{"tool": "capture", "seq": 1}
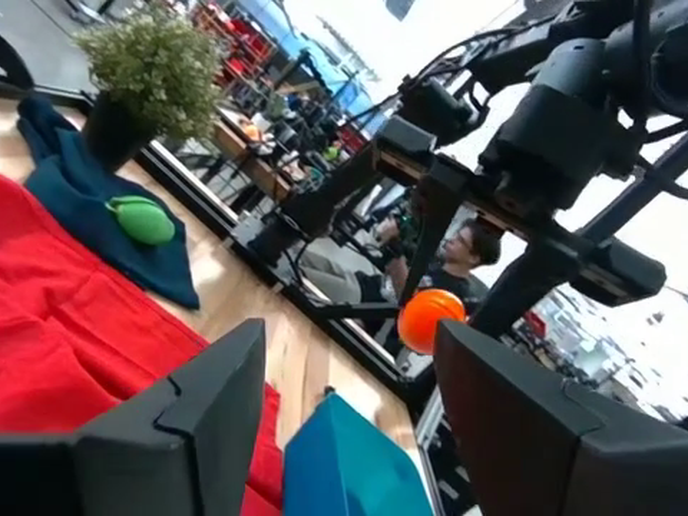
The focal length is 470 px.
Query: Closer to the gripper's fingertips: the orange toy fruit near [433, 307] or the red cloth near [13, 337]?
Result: orange toy fruit
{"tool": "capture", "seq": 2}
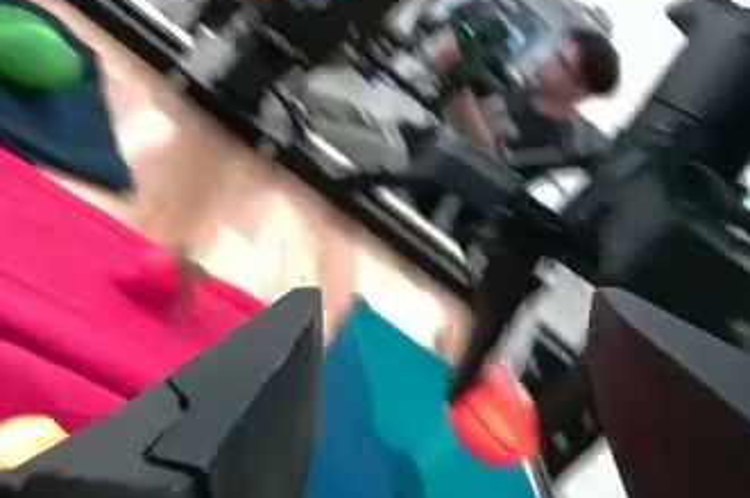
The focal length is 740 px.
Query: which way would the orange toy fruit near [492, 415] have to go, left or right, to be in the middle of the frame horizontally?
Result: left
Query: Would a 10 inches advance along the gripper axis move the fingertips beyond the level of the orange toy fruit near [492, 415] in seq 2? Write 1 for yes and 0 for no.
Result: 1
